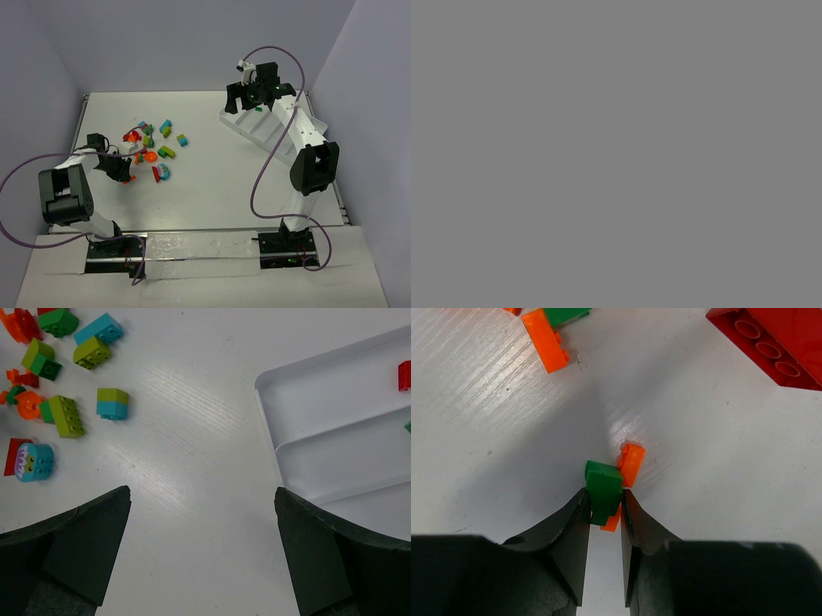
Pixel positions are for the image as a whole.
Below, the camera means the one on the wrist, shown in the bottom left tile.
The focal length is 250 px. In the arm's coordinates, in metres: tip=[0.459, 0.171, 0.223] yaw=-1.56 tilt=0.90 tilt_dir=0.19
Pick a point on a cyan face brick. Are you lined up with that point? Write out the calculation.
Cyan face brick: at (33, 462)
Going straight down, the gripper lands at: (240, 475)
Offset right in the picture ≈ -0.319 m
Offset up in the picture ≈ 0.018 m
Picture right, in the arm's axes = (cos(yaw), sin(yaw)) = (cos(-1.56), sin(-1.56)) = (0.011, -1.000)
Picture up, in the arm's axes = (-sin(yaw), cos(yaw)) = (1.000, 0.011)
Move = offset right × picture right + offset up × picture up = -0.319 × (0.011, -1.000) + 0.018 × (1.000, 0.011) = (0.014, 0.319) m
Target = tip + move = (0.459, 0.171) + (0.014, 0.319) = (0.473, 0.490) m
Distance to move = √(0.014² + 0.319²) = 0.319 m
Lined up (within 0.02 m)? 0.319 ≥ 0.02, so no
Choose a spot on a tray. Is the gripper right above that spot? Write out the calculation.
Tray: at (334, 391)
Going straight down, the gripper lands at: (240, 475)
Offset right in the picture ≈ 0.121 m
Offset up in the picture ≈ 0.109 m
Picture right, in the arm's axes = (cos(yaw), sin(yaw)) = (cos(-1.56), sin(-1.56)) = (0.011, -1.000)
Picture up, in the arm's axes = (-sin(yaw), cos(yaw)) = (1.000, 0.011)
Move = offset right × picture right + offset up × picture up = 0.121 × (0.011, -1.000) + 0.109 × (1.000, 0.011) = (0.110, -0.120) m
Target = tip + move = (0.459, 0.171) + (0.110, -0.120) = (0.569, 0.051) m
Distance to move = √(0.110² + (-0.120)²) = 0.163 m
Lined up (within 0.02 m)? 0.163 ≥ 0.02, so no
